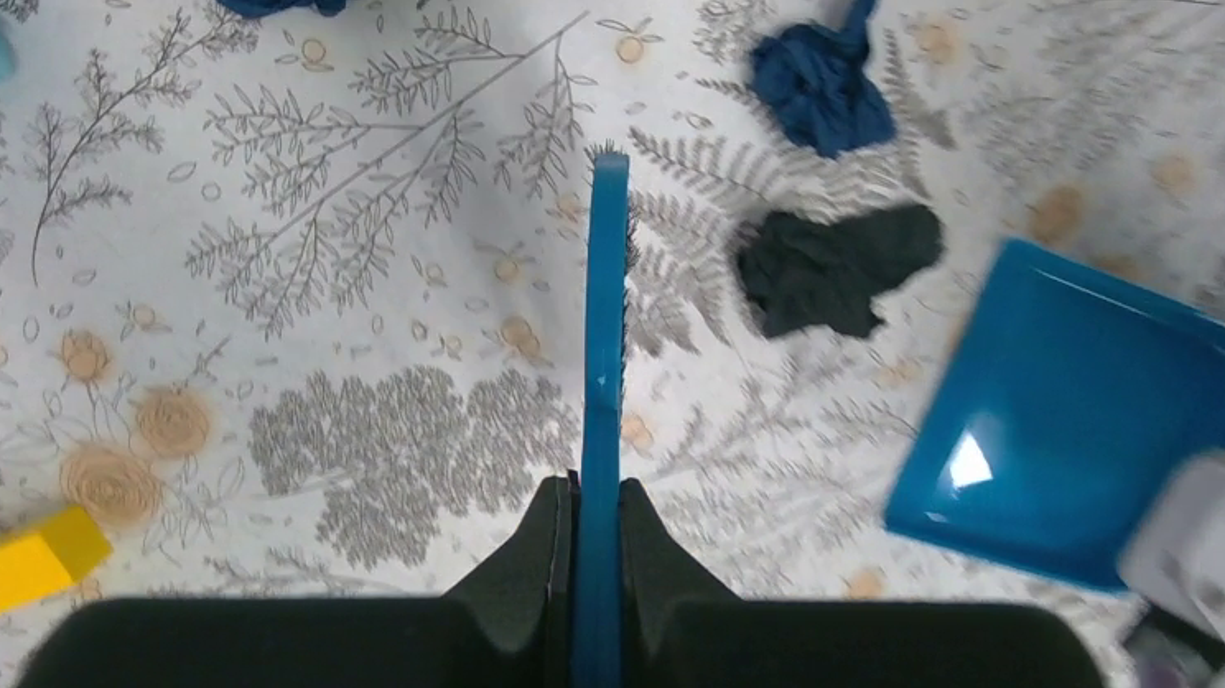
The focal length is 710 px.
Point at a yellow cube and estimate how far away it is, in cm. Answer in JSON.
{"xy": [28, 565], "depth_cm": 26.7}
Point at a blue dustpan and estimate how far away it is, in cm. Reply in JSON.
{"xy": [1103, 384], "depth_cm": 29.4}
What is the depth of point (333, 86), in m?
0.24
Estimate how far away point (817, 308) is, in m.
0.27
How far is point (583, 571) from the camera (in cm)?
10.0
